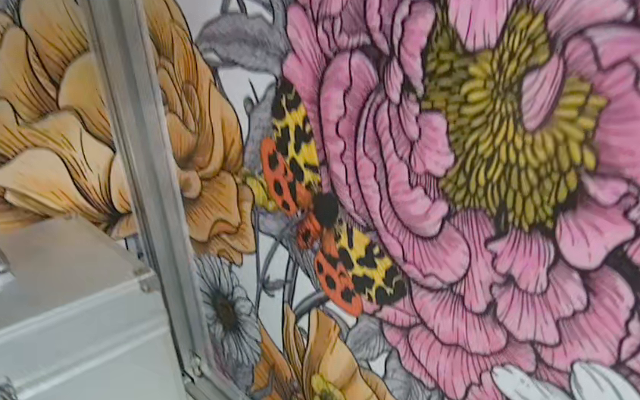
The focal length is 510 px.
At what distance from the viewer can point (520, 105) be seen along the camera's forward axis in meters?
0.226

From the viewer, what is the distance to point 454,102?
0.835 feet

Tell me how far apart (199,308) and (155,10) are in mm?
286

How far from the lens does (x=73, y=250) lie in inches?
17.84

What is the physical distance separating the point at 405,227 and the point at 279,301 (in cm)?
18.8

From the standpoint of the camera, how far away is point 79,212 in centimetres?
53.2

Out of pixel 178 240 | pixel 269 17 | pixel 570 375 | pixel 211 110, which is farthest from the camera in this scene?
pixel 178 240

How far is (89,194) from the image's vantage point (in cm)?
53.5

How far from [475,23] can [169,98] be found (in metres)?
0.334

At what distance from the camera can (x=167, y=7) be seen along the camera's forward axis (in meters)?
0.458

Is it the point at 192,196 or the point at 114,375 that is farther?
the point at 192,196

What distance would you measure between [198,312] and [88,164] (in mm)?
181

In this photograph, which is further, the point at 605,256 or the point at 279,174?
the point at 279,174

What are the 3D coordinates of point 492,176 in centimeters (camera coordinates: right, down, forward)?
(8.5, -0.9, 24.6)

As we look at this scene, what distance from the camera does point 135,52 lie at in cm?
49.7

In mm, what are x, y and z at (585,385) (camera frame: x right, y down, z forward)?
(132, 85, 227)

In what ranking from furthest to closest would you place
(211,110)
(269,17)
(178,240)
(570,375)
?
(178,240), (211,110), (269,17), (570,375)

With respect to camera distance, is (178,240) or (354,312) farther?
(178,240)

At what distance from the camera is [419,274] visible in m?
0.304

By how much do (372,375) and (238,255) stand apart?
0.591 ft

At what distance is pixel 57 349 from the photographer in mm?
374

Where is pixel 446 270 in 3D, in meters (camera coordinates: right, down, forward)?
(0.073, 0.039, 0.285)

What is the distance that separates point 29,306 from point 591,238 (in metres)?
0.365
